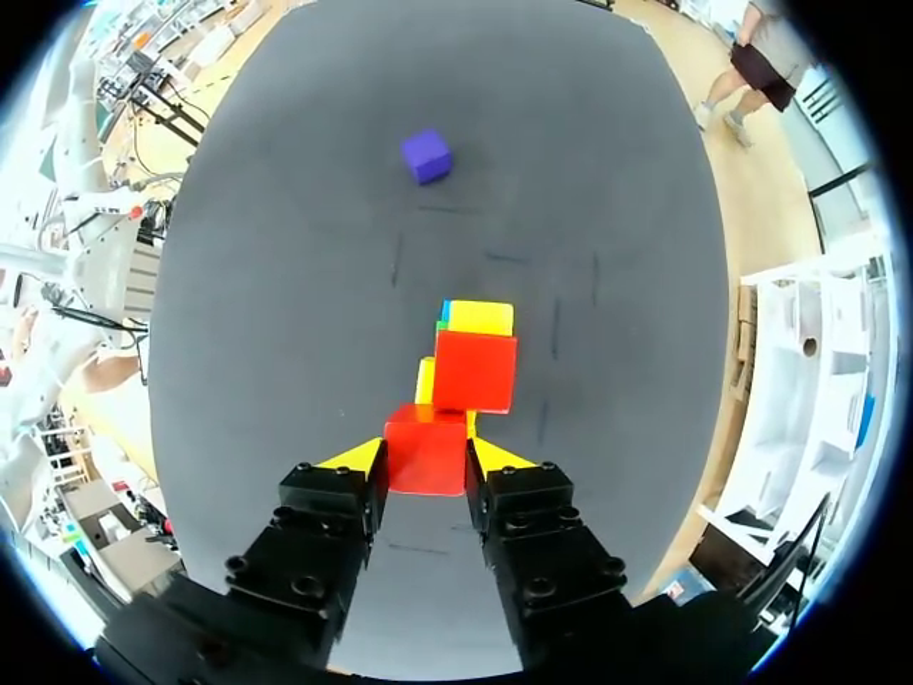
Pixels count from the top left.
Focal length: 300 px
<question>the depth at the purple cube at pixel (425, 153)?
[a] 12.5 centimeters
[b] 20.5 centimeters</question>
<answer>[b]</answer>
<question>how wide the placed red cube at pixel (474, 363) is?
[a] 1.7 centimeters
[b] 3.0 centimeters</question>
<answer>[b]</answer>
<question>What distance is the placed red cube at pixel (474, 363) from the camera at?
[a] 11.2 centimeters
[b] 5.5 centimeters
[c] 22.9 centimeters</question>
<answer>[a]</answer>
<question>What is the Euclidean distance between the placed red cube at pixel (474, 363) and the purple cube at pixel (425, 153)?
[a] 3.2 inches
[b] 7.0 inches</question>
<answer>[b]</answer>
